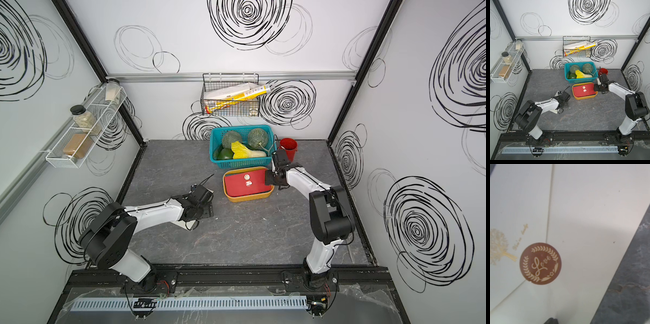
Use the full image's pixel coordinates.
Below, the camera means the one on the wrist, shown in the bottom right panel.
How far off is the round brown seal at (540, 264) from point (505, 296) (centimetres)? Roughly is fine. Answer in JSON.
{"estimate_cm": 3}
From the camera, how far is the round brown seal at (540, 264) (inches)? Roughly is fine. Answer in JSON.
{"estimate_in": 4}
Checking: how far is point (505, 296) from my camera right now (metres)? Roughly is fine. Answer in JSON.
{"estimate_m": 0.11}
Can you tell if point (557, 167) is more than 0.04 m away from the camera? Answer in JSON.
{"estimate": true}
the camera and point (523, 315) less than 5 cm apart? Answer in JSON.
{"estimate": false}
